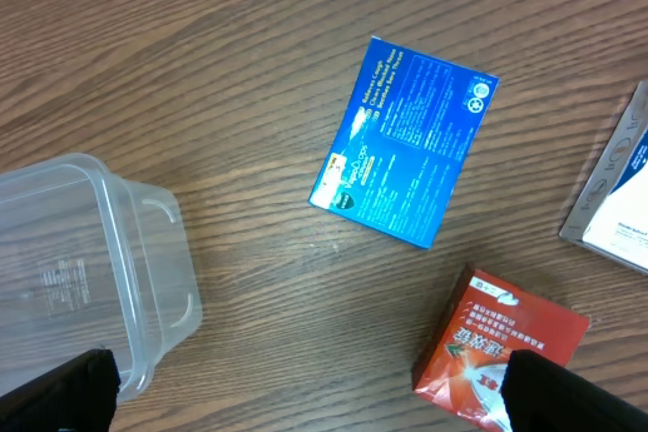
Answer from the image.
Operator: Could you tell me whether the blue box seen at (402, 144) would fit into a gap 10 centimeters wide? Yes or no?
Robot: Yes.
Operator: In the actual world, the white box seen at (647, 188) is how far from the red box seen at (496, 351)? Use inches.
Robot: 4.8
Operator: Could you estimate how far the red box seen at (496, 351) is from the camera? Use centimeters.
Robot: 24.1
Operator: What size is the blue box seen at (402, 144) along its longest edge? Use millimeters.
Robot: 111
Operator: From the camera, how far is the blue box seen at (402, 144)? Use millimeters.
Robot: 251
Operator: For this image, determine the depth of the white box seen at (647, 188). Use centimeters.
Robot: 22.1
